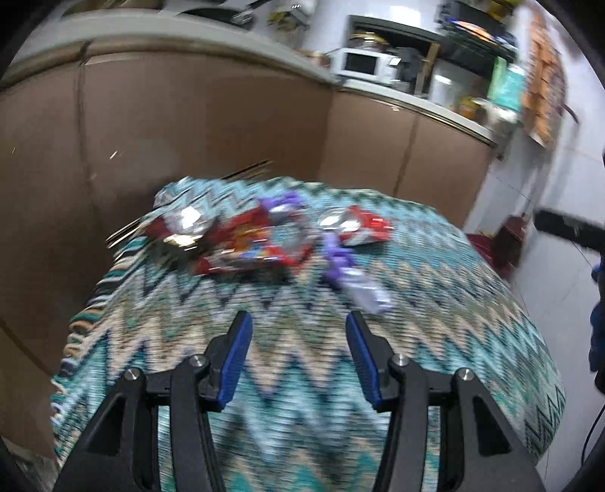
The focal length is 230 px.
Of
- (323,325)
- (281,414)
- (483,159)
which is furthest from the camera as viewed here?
(483,159)

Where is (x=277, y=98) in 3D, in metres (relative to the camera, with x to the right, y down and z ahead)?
(-0.069, -0.480, 0.598)

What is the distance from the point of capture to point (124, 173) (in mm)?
286

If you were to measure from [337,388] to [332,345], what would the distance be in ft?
0.13

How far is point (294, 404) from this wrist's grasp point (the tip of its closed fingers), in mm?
76

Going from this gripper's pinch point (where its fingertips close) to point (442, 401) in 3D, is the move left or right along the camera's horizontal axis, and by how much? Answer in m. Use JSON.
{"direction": "right", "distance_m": 0.054}

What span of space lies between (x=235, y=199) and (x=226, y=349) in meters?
0.32

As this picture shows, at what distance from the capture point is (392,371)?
7.1 cm

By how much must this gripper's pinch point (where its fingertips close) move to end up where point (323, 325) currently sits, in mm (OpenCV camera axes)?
(22, 30, 76)

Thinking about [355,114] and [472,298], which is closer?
[472,298]

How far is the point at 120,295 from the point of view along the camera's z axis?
175mm

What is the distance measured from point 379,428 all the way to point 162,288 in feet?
0.75

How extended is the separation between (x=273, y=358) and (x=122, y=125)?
38.7 centimetres

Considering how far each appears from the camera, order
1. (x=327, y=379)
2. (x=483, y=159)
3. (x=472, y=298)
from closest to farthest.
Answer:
1. (x=327, y=379)
2. (x=472, y=298)
3. (x=483, y=159)

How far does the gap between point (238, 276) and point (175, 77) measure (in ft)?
1.22

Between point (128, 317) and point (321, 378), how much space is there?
0.574 feet

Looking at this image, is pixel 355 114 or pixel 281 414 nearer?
pixel 281 414

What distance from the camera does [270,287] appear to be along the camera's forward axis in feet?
0.77

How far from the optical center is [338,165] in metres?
1.22

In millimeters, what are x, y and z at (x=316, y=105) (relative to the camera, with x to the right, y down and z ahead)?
(73, -658, 875)

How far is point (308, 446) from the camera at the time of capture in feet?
0.39

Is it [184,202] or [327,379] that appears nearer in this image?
[327,379]

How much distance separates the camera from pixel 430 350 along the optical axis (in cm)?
19.4

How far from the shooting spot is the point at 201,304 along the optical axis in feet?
0.66

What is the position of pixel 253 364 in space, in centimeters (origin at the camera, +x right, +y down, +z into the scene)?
(-3.6, 8.6, 16.6)

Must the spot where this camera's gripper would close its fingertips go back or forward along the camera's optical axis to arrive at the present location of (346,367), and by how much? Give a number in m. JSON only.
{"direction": "forward", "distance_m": 0.045}

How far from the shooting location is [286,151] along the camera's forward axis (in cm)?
80.6
